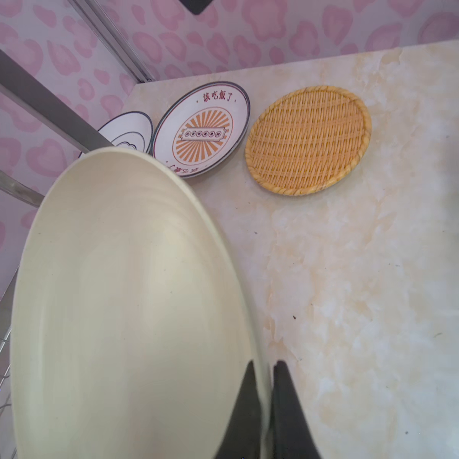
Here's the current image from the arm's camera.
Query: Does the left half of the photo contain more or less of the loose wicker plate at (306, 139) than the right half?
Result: less
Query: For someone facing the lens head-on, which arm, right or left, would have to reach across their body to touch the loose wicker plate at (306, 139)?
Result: right
